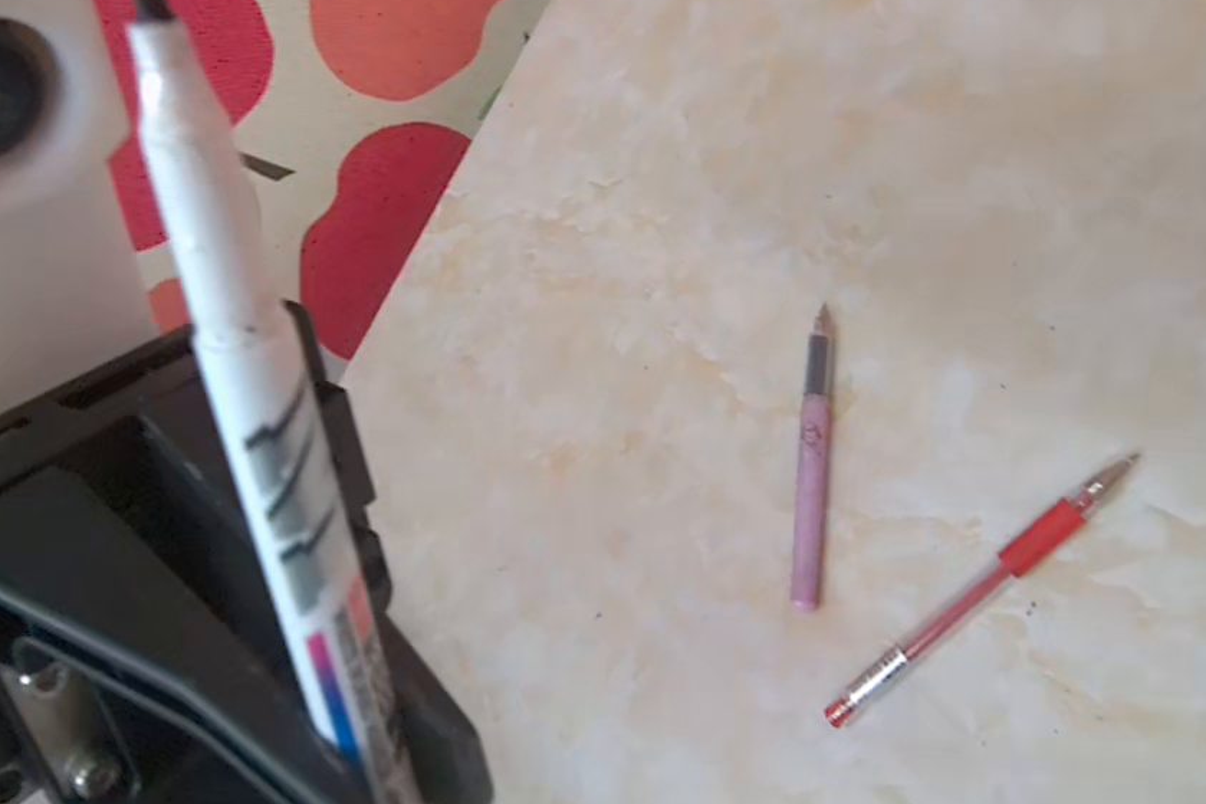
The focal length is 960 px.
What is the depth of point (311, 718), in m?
0.127
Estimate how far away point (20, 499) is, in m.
0.145
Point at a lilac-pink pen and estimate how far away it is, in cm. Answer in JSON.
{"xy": [814, 485], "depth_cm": 39.4}
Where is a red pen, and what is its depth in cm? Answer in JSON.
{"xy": [979, 588], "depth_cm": 33.9}
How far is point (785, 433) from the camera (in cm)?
42.0
